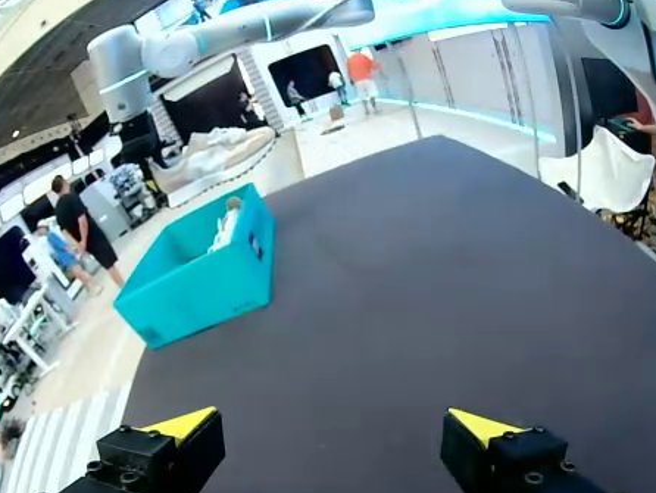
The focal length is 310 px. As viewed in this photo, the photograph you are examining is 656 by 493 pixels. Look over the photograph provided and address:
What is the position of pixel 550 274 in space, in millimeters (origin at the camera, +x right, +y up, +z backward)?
(324, -28, -369)

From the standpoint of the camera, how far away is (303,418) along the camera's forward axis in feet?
1.080

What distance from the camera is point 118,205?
20.273 feet

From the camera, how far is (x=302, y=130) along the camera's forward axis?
7052mm

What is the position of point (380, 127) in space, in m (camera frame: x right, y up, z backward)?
(0.862, 2.046, -4.980)

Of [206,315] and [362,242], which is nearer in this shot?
[206,315]

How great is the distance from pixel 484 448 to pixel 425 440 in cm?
24.0

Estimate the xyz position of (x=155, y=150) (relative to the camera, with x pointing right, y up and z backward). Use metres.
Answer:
(-0.357, 0.213, -0.560)

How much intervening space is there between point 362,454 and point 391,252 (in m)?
0.358

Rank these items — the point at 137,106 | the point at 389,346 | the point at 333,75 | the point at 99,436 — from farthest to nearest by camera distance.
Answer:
the point at 333,75, the point at 99,436, the point at 137,106, the point at 389,346

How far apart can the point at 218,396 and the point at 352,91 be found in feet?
24.652

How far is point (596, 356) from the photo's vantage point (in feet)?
0.791

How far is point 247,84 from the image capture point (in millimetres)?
6693

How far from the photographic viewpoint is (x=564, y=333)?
0.287m

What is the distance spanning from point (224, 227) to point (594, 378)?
0.725 metres

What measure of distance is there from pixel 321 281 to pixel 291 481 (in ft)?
1.138

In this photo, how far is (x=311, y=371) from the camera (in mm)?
389

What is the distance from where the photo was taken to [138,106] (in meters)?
0.473

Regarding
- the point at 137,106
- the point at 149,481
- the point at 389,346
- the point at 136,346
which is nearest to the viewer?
the point at 149,481

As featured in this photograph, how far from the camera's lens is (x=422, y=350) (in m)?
0.354

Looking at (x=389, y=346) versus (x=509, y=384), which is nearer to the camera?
(x=509, y=384)

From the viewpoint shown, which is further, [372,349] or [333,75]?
[333,75]

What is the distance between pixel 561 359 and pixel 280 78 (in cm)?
775.5
